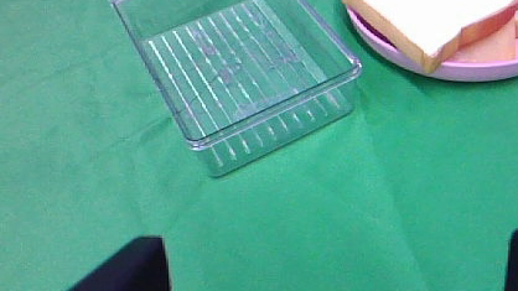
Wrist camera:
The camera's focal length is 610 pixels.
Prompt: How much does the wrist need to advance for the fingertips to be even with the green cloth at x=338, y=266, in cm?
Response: 22.6

